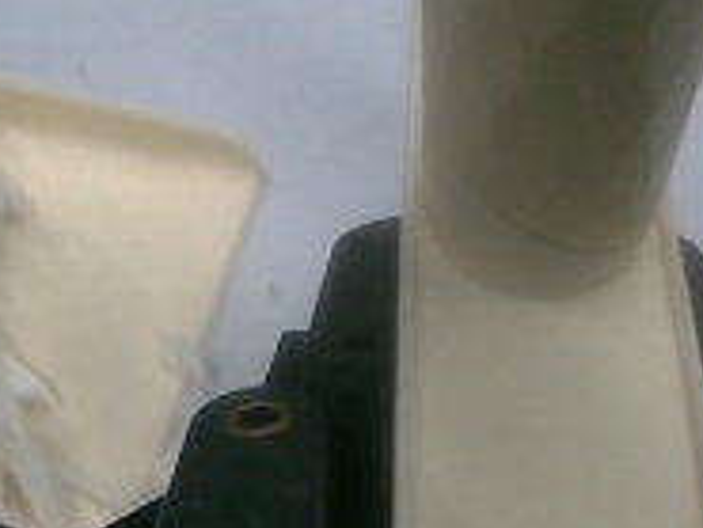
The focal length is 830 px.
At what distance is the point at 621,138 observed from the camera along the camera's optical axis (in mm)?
71

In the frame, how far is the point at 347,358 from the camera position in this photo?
0.083 m

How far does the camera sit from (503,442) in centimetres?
7.5

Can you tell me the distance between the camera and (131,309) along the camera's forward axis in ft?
0.692

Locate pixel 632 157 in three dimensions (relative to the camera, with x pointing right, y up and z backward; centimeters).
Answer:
(2.6, 1.0, -7.3)

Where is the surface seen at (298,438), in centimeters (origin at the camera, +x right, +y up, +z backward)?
(-0.4, -1.5, -7.1)

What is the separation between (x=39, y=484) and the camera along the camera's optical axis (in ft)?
0.604

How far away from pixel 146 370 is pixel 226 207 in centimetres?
5.3

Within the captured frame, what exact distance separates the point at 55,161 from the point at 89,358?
66 millimetres

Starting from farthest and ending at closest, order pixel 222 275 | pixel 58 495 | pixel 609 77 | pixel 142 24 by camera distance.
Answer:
pixel 142 24, pixel 222 275, pixel 58 495, pixel 609 77

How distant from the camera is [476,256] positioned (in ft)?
0.279

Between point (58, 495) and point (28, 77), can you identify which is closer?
point (58, 495)

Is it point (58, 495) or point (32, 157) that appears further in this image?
point (32, 157)

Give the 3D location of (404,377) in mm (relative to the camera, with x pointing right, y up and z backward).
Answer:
(5, -11, -80)

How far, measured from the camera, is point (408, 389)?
7.9 cm

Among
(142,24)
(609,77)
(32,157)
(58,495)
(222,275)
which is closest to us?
(609,77)

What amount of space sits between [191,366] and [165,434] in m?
0.018

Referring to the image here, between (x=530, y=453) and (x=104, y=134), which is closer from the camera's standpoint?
(x=530, y=453)

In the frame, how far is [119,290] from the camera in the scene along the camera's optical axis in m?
0.215

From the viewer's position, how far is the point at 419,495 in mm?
73

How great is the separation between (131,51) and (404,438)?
0.222m

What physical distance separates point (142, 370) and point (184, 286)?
25mm

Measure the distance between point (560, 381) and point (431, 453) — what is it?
1.4 centimetres
